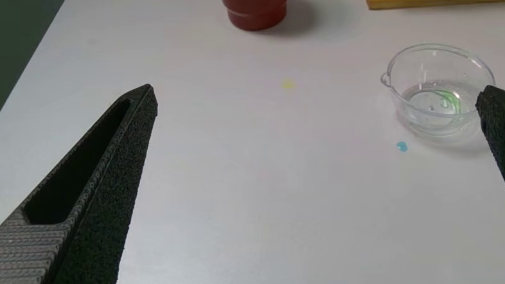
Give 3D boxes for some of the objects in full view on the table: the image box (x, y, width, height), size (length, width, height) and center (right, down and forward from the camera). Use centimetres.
clear glass bowl: [381, 44, 114, 93], [9.3, 8.2, 3.5], [16.6, -4.4, 35.9] cm

